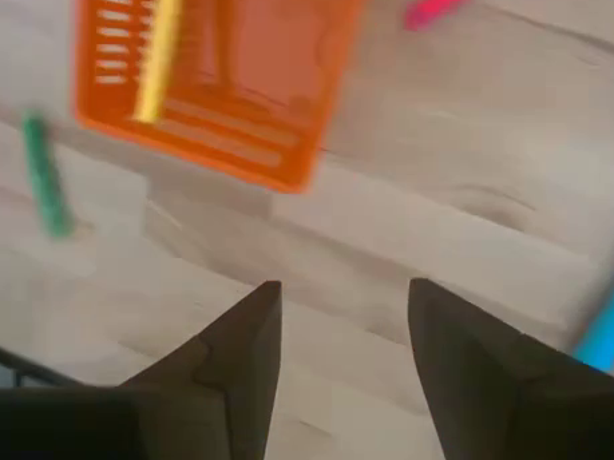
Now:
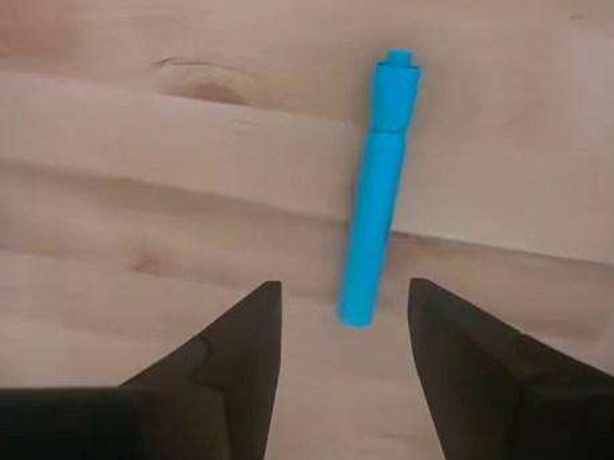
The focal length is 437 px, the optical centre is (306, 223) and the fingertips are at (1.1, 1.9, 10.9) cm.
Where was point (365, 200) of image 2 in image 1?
[608, 327]
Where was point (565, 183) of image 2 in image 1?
out of view
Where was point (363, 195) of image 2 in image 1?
[607, 323]
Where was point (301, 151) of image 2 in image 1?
[554, 273]
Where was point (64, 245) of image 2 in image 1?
[316, 297]
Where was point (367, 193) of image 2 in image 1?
[612, 322]
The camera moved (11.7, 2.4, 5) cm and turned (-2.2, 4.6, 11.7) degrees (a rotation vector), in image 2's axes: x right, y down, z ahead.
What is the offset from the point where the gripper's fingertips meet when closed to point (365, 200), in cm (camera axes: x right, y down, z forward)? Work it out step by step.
In image 1: (608, 327)
Lens distortion: small
Without the rotation = (608, 327) rotated by (2.2, -4.6, -11.7) degrees = (570, 249)
Parallax in x = 570 − 365 = 205 px
Pixels from centre = 570 − 306 = 264 px
Depth = (focal length × move right − pixels from centre × move ahead) ÷ parallax = (437 × 11.7 − 264 × 5) ÷ 205 = (5112.9 − 1320) ÷ 205 = 3792.9 ÷ 205 = 18.5 cm
Right of the camera = (x − centre x) × depth ÷ focal length = (365 − 306) × 18.5 ÷ 437 = 2.5 cm
Down from the camera = (y − centre y) × depth ÷ focal length = (200 − 223) × 18.5 ÷ 437 = -1.0 cm
Offset = (right, down, depth) − fingertips = (2.5, -1.0, 18.5) − (1.1, 1.9, 10.9) = (1.4, -2.9, 7.6) cm
Between the fingers? no
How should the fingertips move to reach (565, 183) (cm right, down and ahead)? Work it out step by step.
In image 1: out of view, so can't triangulate
Depth ≈ 18.5 cm
Right of the camera = (x − centre x) × depth ÷ focal length = (565 − 306) × 18.5 ÷ 437 = 11.0 cm
Down from the camera = (y − centre y) × depth ÷ focal length = (183 − 223) × 18.5 ÷ 437 = -1.7 cm
Offset = (right, down, depth) − fingertips = (11.0, -1.7, 18.5) − (1.1, 1.9, 10.9) = (9.9, -3.6, 7.6) cm
Between the fingers? no
